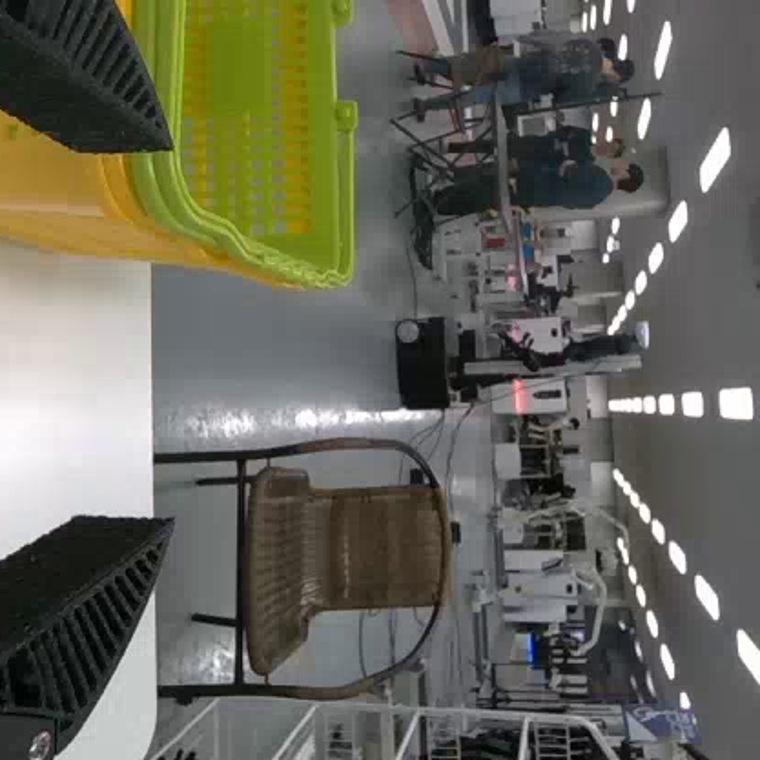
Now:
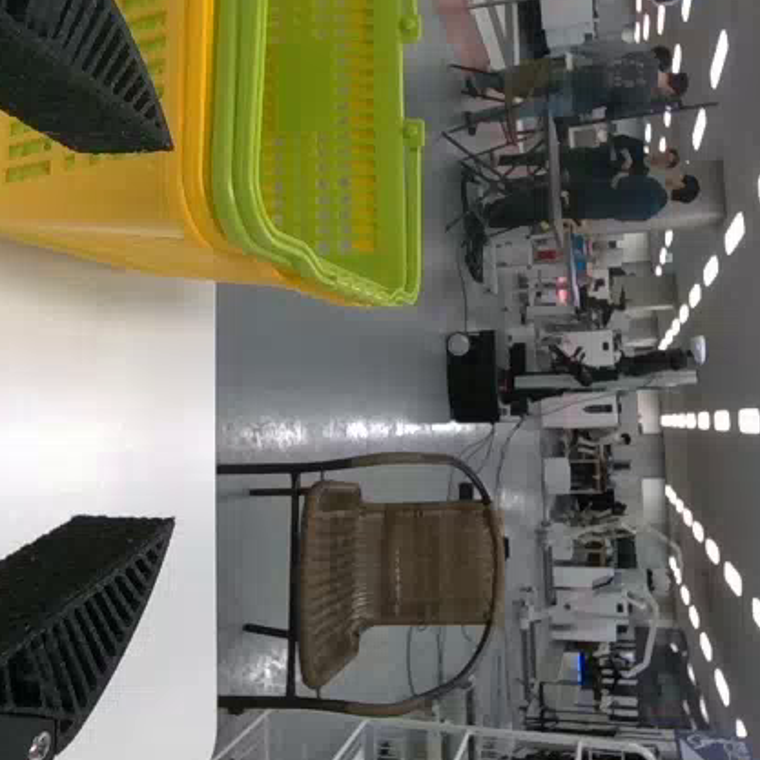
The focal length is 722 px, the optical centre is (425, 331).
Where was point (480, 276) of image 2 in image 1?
[429, 263]
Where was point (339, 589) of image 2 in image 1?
[288, 575]
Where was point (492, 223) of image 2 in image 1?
[442, 210]
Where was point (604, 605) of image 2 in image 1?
[553, 587]
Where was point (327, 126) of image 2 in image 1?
[259, 108]
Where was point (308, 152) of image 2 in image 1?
[241, 133]
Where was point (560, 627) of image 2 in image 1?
[511, 609]
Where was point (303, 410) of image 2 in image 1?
[250, 399]
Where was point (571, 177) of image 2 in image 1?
[519, 165]
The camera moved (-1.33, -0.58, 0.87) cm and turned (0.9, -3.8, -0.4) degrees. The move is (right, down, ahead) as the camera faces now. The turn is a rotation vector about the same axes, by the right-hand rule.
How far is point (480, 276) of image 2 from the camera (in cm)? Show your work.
In image 1: (429, 263)
Lens distortion: small
Without the rotation = (429, 263) rotated by (-0.9, 3.8, 0.4) degrees = (477, 274)
Disparity in x = 477 - 480 = -3 px, too small to triangulate
Depth ≈ 573.7 cm
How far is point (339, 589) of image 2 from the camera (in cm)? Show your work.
In image 1: (288, 575)
Lens distortion: small
Without the rotation = (288, 575) rotated by (-0.9, 3.8, 0.4) degrees = (335, 584)
Disparity in y = 584 - 589 = -5 px, too small to triangulate
Depth ≈ 167.3 cm
